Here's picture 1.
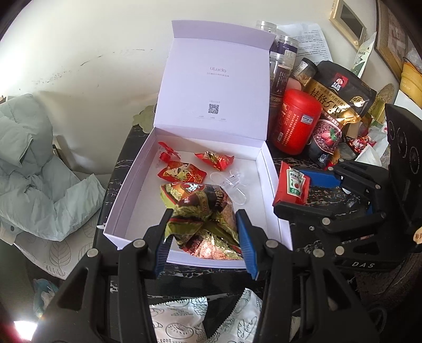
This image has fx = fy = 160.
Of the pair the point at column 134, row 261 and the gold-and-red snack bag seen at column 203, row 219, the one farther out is the gold-and-red snack bag seen at column 203, row 219.
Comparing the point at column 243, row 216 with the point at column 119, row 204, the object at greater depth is the point at column 119, row 204.
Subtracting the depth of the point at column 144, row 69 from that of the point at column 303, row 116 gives -3.9 inches.
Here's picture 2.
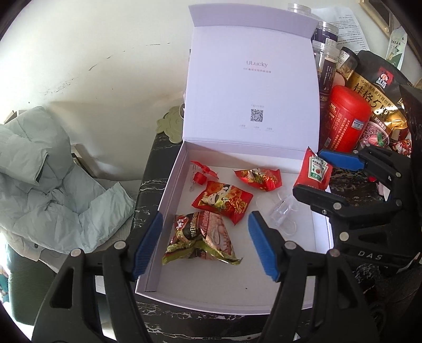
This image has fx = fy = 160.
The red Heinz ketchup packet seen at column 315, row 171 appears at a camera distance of 5.4 inches.
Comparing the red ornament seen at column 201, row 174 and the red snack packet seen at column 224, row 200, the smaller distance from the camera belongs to the red snack packet.
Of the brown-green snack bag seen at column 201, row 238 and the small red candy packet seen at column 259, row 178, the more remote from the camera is the small red candy packet.
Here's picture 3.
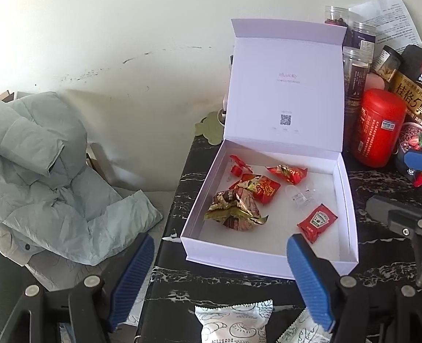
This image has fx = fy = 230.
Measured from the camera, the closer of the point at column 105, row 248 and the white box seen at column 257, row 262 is the white box seen at column 257, row 262.
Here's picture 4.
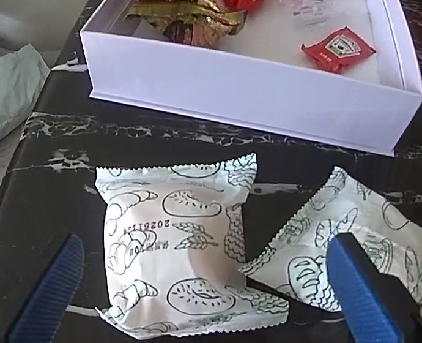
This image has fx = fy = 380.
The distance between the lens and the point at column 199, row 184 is 7.7 inches.
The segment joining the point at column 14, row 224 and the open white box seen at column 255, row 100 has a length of 6.8 inches.
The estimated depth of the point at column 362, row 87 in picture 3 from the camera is 14.1 inches.
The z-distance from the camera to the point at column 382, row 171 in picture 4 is 9.5 inches.
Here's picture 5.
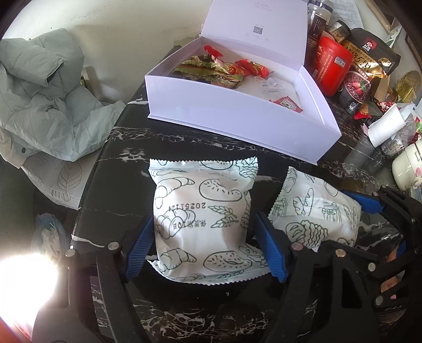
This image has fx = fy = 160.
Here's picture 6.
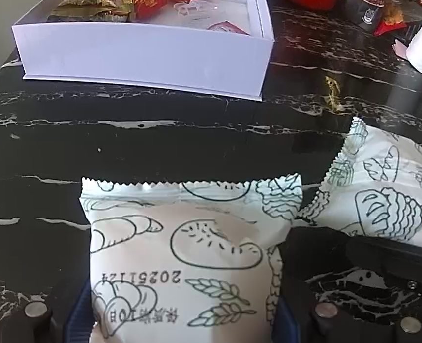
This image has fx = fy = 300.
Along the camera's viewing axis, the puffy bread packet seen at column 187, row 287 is 2.9 inches out.
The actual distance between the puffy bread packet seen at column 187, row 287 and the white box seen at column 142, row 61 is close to 7.9 inches.
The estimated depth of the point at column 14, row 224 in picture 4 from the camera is 8.3 inches.
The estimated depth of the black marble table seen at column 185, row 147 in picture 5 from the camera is 6.7 inches.
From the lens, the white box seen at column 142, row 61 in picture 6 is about 9.0 inches away.
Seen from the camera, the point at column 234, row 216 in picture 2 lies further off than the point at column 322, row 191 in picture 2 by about 3.7 inches.
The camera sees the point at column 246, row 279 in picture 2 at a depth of 6.5 inches.
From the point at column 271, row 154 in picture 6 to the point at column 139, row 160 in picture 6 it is 3.7 inches.
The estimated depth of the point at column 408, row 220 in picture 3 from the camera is 3.8 inches.
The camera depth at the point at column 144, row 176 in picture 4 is 8.0 inches.
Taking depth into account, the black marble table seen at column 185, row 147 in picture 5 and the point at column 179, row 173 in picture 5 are 2.4 inches apart.
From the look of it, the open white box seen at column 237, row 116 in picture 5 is 6.2 inches from the camera.
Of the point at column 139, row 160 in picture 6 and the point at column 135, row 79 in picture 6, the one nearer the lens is the point at column 139, row 160 in picture 6.
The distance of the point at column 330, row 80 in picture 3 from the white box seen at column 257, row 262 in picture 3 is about 13.8 inches.
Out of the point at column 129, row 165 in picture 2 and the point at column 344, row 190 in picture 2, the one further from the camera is the point at column 129, row 165 in picture 2.
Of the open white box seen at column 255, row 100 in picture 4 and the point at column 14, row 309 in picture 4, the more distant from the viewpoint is the open white box seen at column 255, row 100 in picture 4.
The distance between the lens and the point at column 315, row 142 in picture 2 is 8.6 inches.
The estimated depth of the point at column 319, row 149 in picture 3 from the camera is 14.7 inches.
